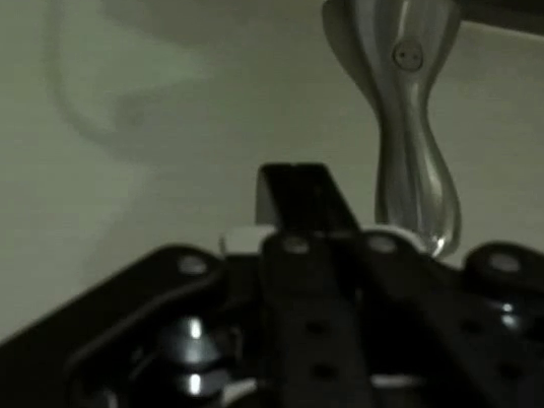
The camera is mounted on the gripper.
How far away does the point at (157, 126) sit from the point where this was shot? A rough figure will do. about 0.36 m
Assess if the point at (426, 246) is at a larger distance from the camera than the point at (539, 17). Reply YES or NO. NO
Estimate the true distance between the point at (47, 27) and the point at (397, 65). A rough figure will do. about 0.18 m
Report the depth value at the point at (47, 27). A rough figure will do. about 0.35 m
